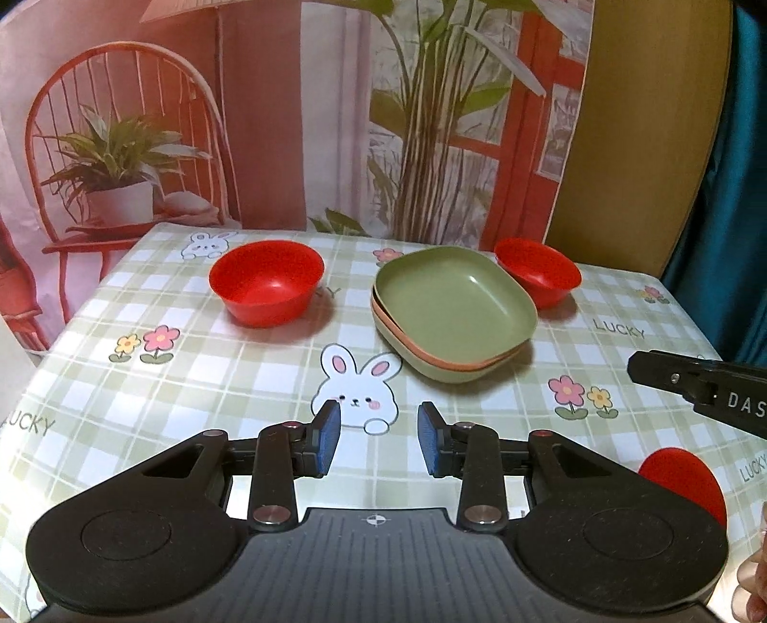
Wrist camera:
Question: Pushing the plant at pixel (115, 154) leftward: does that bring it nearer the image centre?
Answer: no

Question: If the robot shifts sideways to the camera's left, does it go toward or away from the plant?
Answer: toward

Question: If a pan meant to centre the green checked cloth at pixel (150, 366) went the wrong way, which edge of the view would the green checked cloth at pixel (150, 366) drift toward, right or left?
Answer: left

